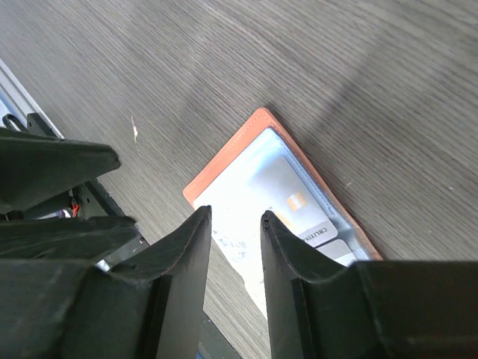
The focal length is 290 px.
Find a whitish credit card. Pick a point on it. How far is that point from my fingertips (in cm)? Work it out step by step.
Where the fingertips would meet: pixel (234, 214), depth ≈ 14.9 cm
Whitish credit card: pixel (278, 190), depth ≈ 17.2 cm
Forward = object depth - fingertip depth = 17.2 - 14.9 = 2.3 cm
Right of the fingertips ≈ 2.5 cm
Down from the fingertips ≈ -1.1 cm
Total distance = √(forward² + right² + down²) = √(2.3² + 2.5² + (-1.1)²) = 3.6 cm
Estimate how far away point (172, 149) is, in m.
0.23
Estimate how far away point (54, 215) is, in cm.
34.9
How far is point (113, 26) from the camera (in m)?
0.23
